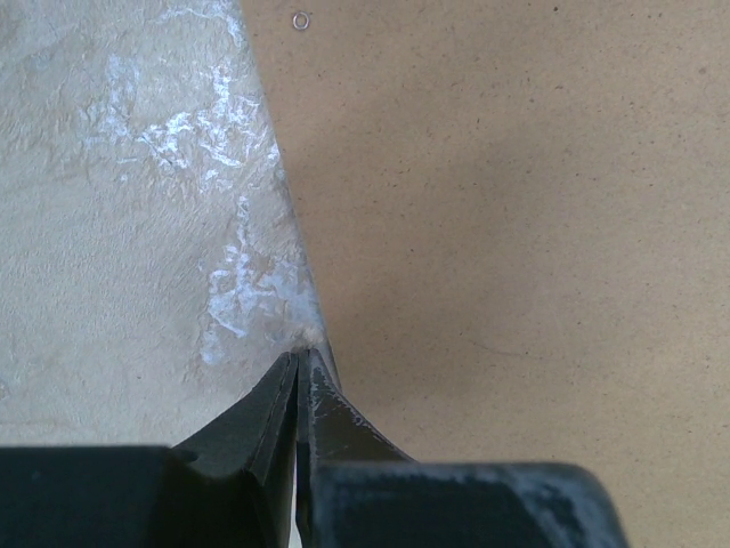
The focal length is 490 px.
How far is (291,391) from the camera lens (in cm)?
10.8

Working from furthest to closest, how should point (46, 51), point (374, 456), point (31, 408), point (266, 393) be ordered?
point (31, 408) → point (46, 51) → point (266, 393) → point (374, 456)

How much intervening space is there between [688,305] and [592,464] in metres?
0.055

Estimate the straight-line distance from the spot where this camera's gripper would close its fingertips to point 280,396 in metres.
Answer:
0.045

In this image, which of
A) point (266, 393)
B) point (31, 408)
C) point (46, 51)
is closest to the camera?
point (266, 393)

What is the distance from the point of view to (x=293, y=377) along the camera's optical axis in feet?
0.382

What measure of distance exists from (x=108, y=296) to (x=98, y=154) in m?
0.042

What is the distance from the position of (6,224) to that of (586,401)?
18.0 cm

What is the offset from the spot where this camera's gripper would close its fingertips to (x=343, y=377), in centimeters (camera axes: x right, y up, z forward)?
(1.3, -0.5, 0.3)

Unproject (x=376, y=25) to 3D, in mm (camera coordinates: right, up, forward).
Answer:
(3, 63, 126)

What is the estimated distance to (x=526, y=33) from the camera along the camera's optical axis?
126 mm

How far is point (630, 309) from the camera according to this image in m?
0.144

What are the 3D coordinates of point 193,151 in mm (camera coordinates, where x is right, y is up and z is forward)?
(-48, 34, 133)

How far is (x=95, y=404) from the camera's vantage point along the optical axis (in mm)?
151

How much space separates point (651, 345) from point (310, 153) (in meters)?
0.111

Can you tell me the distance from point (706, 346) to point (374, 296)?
0.095 meters

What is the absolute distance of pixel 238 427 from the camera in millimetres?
84

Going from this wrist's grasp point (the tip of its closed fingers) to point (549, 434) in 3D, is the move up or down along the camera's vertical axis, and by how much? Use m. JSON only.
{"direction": "down", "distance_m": 0.023}

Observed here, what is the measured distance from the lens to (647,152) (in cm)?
13.3

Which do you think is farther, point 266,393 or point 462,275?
point 462,275

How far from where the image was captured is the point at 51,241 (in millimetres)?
137

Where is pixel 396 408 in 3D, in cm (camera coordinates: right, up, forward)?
(0.9, -4.2, 15.3)

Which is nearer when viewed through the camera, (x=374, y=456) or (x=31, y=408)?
(x=374, y=456)

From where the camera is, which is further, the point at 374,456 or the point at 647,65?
the point at 647,65

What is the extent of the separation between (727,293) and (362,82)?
0.379ft

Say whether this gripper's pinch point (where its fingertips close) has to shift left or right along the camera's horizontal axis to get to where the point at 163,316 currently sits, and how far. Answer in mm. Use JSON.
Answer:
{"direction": "left", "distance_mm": 42}

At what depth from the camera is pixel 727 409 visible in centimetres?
15.0
